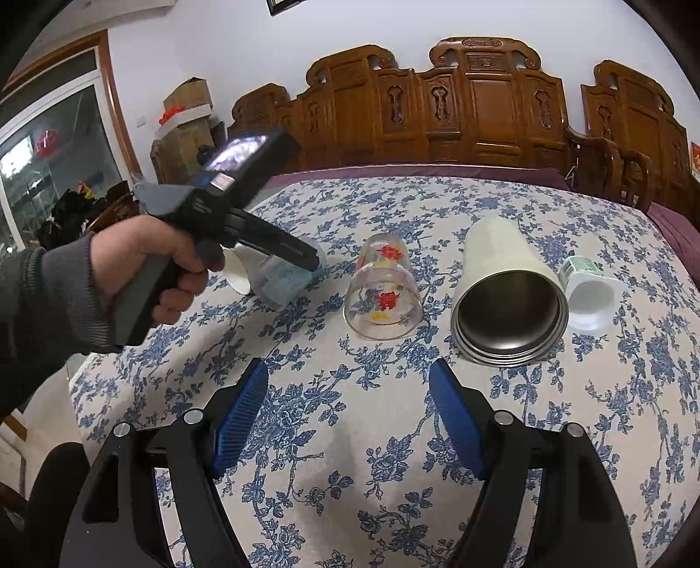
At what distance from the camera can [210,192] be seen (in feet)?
0.51

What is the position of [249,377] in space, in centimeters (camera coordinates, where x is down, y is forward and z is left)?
(3.3, 9.9, 3.9)

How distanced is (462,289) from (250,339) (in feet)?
0.72

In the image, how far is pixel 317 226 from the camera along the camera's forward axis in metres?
0.47

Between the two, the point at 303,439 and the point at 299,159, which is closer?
the point at 303,439

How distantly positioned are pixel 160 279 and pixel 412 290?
0.20 metres

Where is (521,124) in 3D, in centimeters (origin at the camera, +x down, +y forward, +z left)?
(-73.4, 80.9, -74.5)

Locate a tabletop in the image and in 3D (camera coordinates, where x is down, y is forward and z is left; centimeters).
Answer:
(350, 437), at (10.3, 17.6, -0.1)

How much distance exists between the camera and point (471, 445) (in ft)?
0.22

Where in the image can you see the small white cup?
(590,294)

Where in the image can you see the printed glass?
[382, 292]

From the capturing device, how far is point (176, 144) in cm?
141.1

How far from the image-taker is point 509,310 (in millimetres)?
196

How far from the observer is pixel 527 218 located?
0.36 m

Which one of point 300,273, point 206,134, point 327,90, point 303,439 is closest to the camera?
point 303,439

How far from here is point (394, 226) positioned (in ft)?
1.34

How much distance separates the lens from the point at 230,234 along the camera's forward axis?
17.4 centimetres

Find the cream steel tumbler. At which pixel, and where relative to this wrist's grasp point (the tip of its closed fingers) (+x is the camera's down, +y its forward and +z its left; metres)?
(507, 296), offset (-0.035, 0.064, -0.128)

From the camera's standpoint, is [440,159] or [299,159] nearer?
[440,159]

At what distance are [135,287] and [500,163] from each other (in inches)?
50.36

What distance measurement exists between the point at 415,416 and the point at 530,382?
0.10 m
